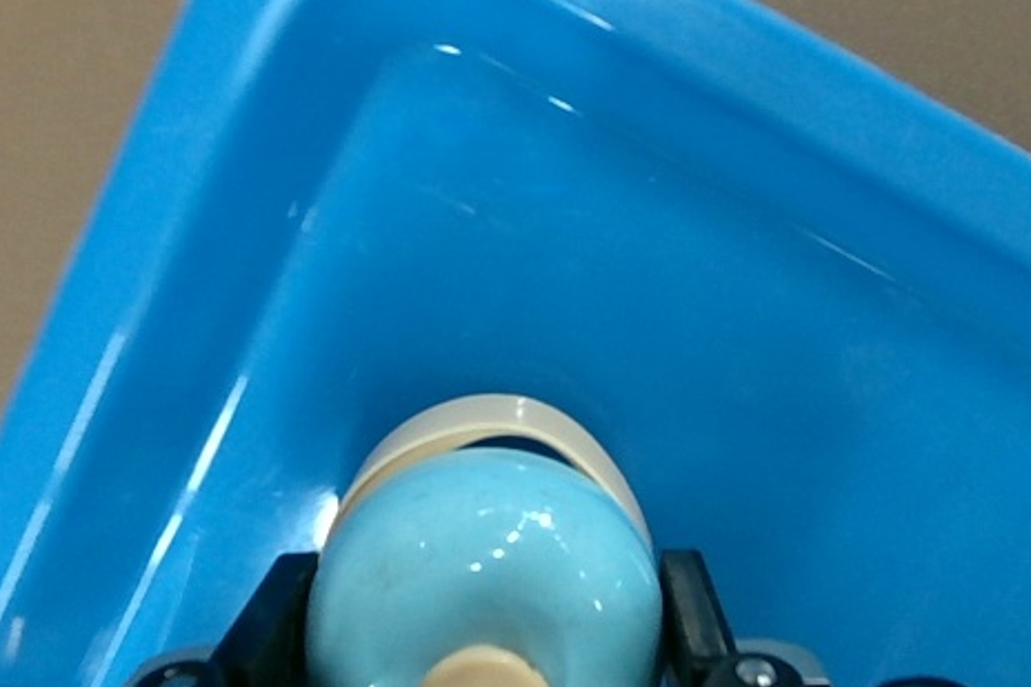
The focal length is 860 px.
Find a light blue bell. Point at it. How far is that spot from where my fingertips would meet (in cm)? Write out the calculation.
Where the fingertips would meet: at (488, 588), depth ≈ 16.4 cm
Light blue bell: at (483, 594), depth ≈ 12.4 cm
Forward = object depth − fingertip depth = 12.4 − 16.4 = -4.0 cm
Right of the fingertips ≈ 0.2 cm
Down from the fingertips ≈ -1.4 cm
Distance = √(forward² + right² + down²) = √((-4.0)² + 0.2² + (-1.4)²) = 4.2 cm
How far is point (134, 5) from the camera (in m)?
0.158
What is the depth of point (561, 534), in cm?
12.9
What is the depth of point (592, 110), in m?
0.154
